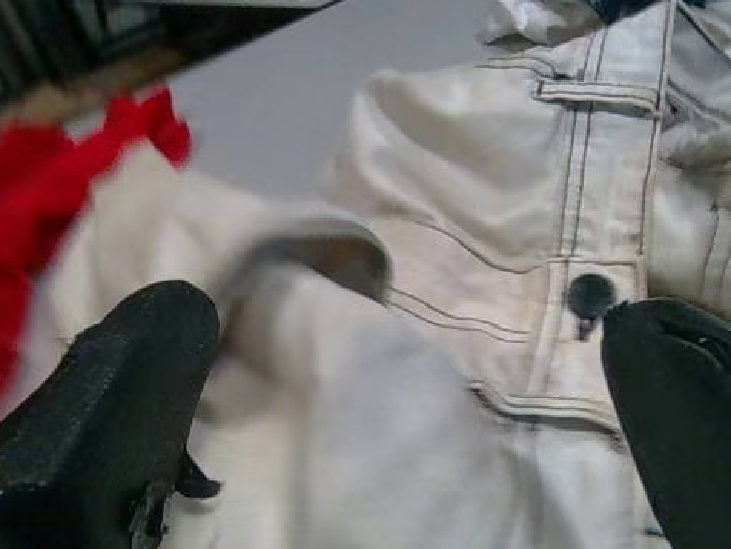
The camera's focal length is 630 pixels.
Operator: Need depth of the spot at pixel (x=642, y=69) from the camera.
Robot: From the lens, the spot at pixel (x=642, y=69) is about 0.267 m away.
Operator: Need depth of the spot at pixel (x=610, y=214) from the camera.
Robot: From the lens, the spot at pixel (x=610, y=214) is about 0.242 m away.
Operator: Need depth of the spot at pixel (x=498, y=228) from the camera.
Robot: From the lens, the spot at pixel (x=498, y=228) is about 0.260 m away.
Operator: Need depth of the spot at pixel (x=515, y=289) from the camera.
Robot: From the lens, the spot at pixel (x=515, y=289) is about 0.240 m away.
Operator: Need depth of the spot at pixel (x=711, y=85) from the camera.
Robot: From the lens, the spot at pixel (x=711, y=85) is about 0.308 m away.
Operator: Need depth of the spot at pixel (x=573, y=539) from the camera.
Robot: From the lens, the spot at pixel (x=573, y=539) is about 0.120 m away.
